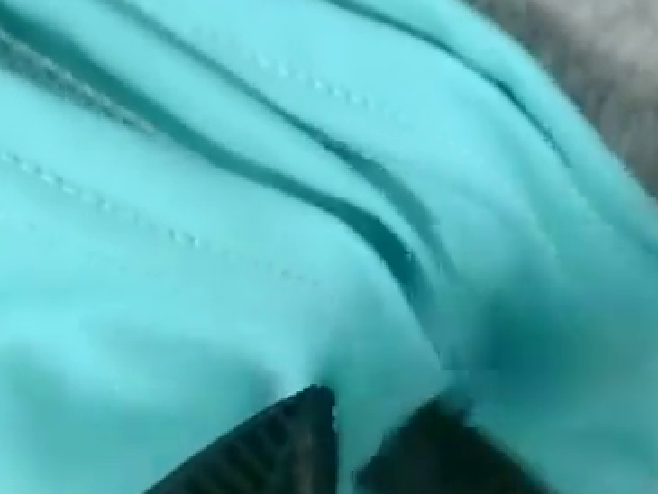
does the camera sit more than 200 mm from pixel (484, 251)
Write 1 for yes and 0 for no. 0
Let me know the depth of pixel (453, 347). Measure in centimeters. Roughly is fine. about 12 cm
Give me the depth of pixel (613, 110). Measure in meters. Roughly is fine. about 0.11 m
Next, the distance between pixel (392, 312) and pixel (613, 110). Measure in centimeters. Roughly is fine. about 4 cm
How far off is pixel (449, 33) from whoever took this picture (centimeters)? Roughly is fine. about 10 cm
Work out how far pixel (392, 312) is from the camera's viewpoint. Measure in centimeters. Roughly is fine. about 11 cm
